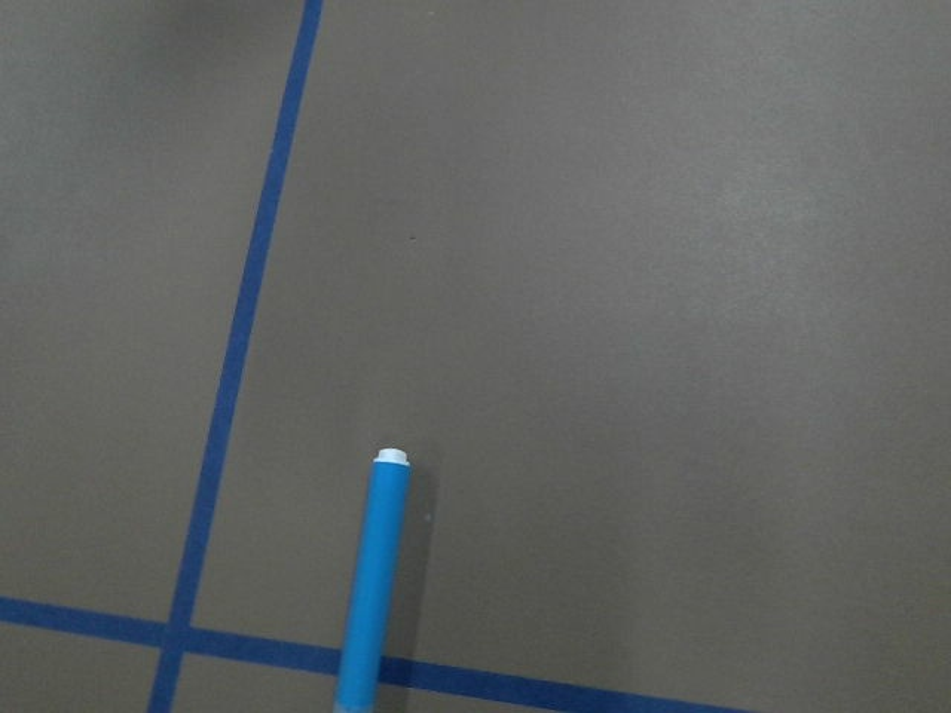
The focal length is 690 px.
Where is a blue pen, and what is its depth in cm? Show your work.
Position in the image: (378, 556)
Opposite edges: (355, 578), (391, 584)
Apparent size = sqrt((391 - 355)^2 + (584 - 578)^2) = 36 px
Physical size: about 1.5 cm
Depth = focal length * physical size / apparent size = 690 * 1.5 / 36 = 28.8 cm
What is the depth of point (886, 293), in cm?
29.4
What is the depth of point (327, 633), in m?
0.293
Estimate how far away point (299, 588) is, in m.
0.298
